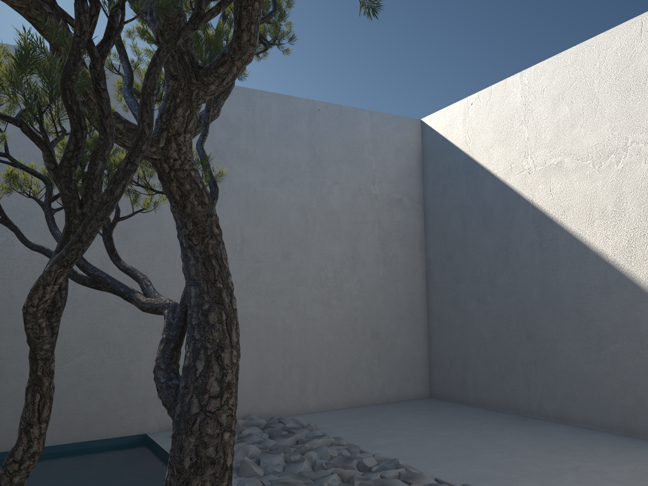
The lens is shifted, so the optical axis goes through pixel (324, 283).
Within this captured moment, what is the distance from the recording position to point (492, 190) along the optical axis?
477 centimetres

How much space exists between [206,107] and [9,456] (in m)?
1.13

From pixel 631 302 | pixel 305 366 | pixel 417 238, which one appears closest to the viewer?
pixel 631 302

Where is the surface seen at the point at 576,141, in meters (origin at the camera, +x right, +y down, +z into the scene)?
(1.83, -1.03, 4.06)

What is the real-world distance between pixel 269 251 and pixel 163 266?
35.0 inches

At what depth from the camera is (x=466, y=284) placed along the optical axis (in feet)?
16.5

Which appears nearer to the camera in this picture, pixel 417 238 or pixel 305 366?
pixel 305 366

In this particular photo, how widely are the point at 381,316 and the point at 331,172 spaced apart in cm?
141

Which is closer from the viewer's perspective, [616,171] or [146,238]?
[616,171]

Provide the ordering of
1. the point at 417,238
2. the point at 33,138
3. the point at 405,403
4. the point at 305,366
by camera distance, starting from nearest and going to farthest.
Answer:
1. the point at 33,138
2. the point at 305,366
3. the point at 405,403
4. the point at 417,238

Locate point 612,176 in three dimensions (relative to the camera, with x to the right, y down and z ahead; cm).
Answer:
(197, -73, 381)

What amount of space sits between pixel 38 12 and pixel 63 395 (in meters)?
3.29

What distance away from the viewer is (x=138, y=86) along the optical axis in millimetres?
2059

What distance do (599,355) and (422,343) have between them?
1829 mm

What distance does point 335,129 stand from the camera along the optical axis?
16.7ft

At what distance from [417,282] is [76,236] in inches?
187

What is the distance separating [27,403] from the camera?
1141 mm

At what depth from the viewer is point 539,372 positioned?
4342 mm

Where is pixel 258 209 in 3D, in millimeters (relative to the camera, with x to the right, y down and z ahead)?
(-547, -617, 4678)

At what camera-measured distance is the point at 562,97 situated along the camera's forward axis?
4.16 m

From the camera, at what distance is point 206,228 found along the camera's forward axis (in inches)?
57.9

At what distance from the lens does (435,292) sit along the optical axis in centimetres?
539

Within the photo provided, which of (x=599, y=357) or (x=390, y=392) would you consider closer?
(x=599, y=357)
